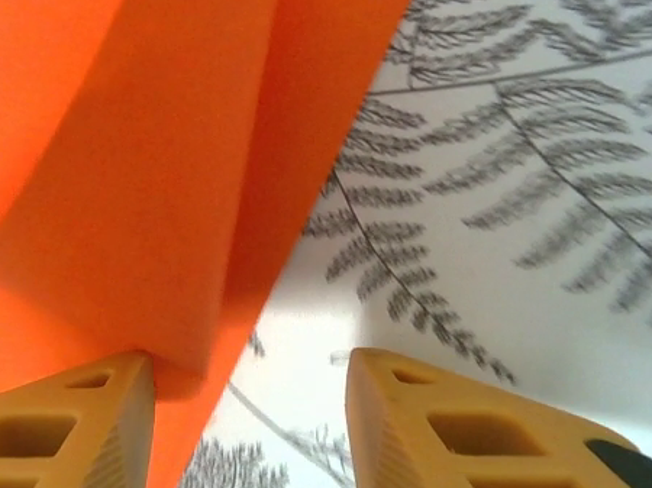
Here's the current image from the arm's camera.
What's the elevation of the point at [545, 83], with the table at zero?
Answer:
Its height is 0 mm.
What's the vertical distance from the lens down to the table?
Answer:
The camera is at 86 mm.
